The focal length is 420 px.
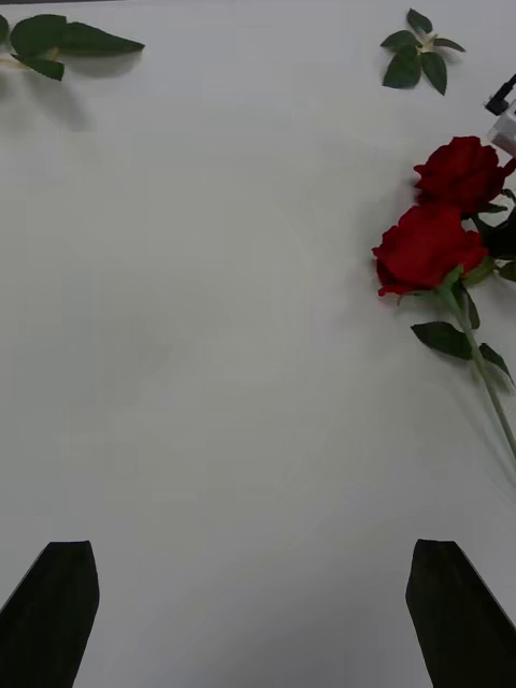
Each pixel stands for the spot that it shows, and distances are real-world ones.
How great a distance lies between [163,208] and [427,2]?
1.685 ft

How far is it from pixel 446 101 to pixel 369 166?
0.597ft

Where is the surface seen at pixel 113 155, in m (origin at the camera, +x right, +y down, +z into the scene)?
(-0.108, -0.144, 0.318)

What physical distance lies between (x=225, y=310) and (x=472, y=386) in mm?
230

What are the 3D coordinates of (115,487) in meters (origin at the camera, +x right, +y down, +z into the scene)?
(-0.083, 0.085, 0.249)

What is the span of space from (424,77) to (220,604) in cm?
57.4

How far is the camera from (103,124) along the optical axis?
323 millimetres

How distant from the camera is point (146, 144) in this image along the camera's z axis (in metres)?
0.33

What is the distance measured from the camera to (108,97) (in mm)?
332

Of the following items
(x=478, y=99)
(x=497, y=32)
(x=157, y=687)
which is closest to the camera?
(x=157, y=687)

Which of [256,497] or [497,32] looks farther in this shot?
[497,32]

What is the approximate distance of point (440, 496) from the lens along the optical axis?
323mm

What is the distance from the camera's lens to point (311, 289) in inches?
13.45

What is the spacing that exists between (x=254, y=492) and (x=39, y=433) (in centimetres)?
13.7

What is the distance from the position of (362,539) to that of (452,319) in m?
0.21

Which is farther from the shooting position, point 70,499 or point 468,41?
point 468,41

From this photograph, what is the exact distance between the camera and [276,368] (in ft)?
1.01

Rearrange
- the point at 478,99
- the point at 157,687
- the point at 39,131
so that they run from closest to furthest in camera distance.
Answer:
the point at 157,687 → the point at 39,131 → the point at 478,99

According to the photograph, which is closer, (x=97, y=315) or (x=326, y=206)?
(x=97, y=315)

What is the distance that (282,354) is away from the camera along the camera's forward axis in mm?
315

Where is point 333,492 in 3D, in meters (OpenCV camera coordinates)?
(0.055, 0.104, 0.295)

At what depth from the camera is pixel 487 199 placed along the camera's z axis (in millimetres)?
376

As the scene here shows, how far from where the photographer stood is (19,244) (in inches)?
10.77
